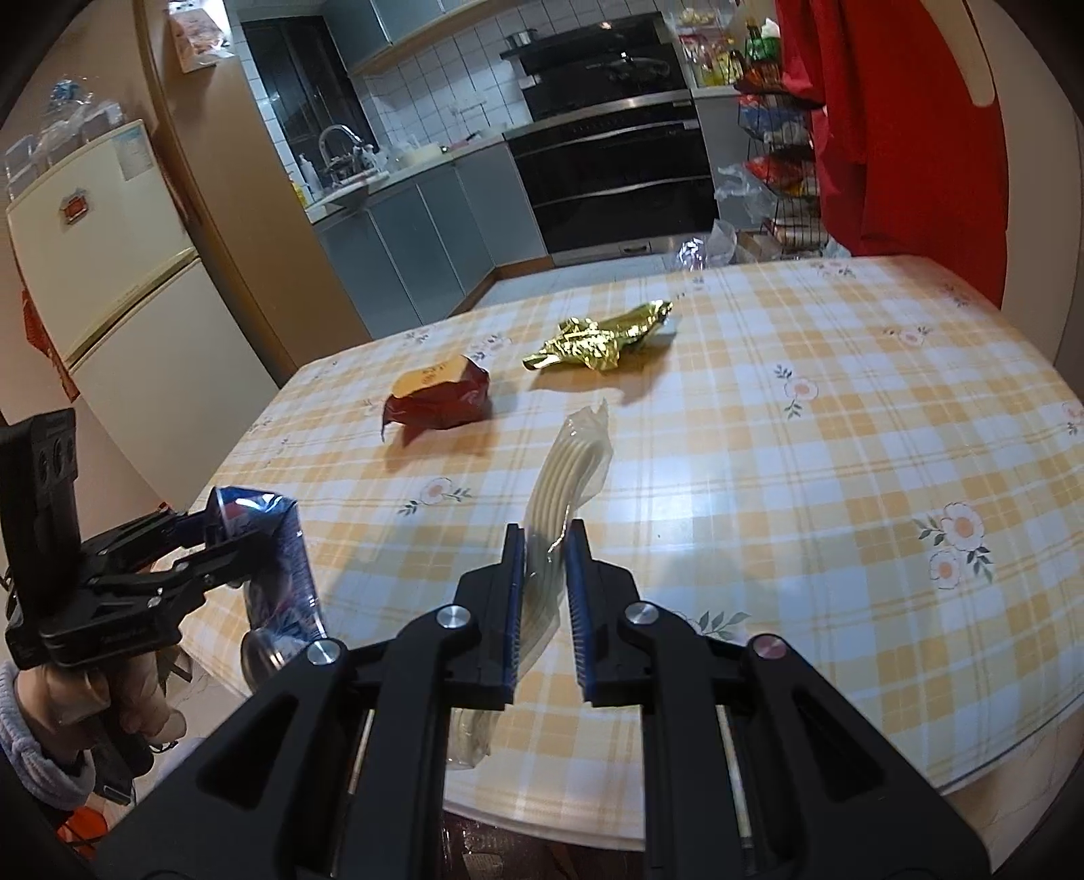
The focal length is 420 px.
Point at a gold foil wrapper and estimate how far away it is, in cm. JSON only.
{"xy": [593, 343], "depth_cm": 40.1}
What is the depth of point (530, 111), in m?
1.838
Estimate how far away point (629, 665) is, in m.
0.066
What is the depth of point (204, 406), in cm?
80.0
